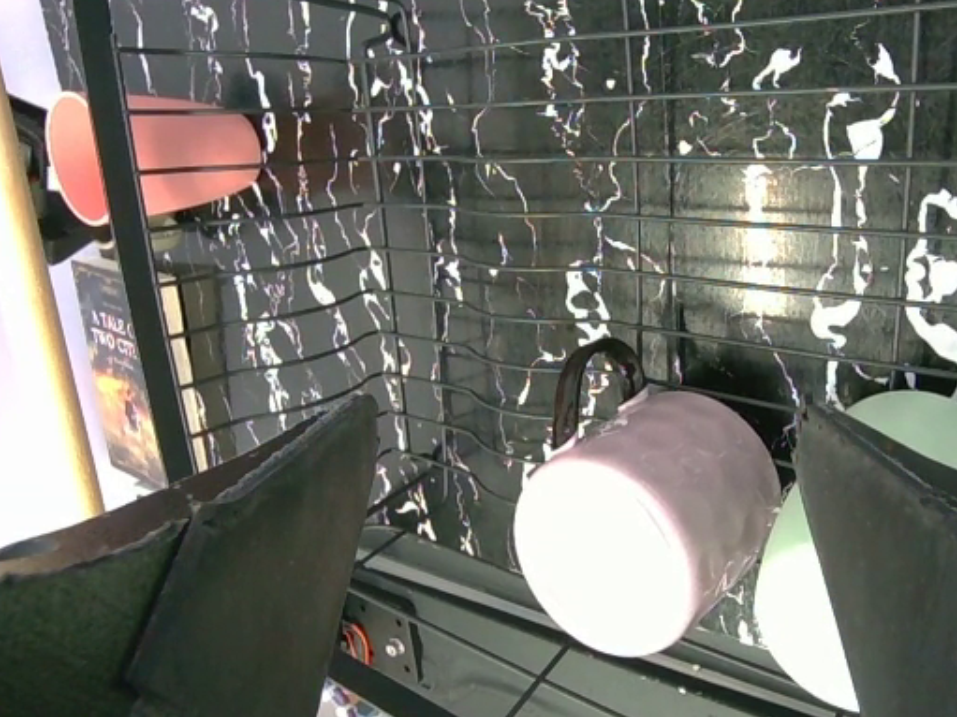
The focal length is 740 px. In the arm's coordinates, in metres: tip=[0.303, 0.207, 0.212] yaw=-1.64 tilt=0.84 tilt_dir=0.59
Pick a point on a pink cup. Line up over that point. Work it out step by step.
Pink cup: pixel (190, 139)
Spot straight below the gripper: (850, 276)
Gap right in the picture ≈ -0.391 m
Gap up in the picture ≈ 0.060 m
Picture right, in the arm's axes = (cos(yaw), sin(yaw)) = (cos(-1.64), sin(-1.64)) = (-0.069, -0.998)
Picture up, in the arm's axes = (-sin(yaw), cos(yaw)) = (0.998, -0.069)
Move = gap right · picture right + gap up · picture up = -0.391 · (-0.069, -0.998) + 0.060 · (0.998, -0.069) = (0.087, 0.386) m
Target = tip + move = (0.303, 0.207) + (0.087, 0.386) = (0.390, 0.593) m
Length of the move = √(0.087² + 0.386²) = 0.396 m
Lined up already (within 0.02 m)? 0.396 ≥ 0.02, so no
